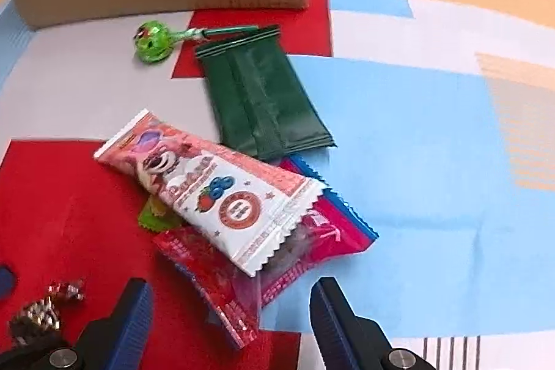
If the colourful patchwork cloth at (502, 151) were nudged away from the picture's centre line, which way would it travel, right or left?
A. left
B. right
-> B. right
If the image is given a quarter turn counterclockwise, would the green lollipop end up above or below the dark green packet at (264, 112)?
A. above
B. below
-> B. below
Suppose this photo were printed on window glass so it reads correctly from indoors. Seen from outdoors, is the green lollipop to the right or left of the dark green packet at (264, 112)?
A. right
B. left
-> A. right
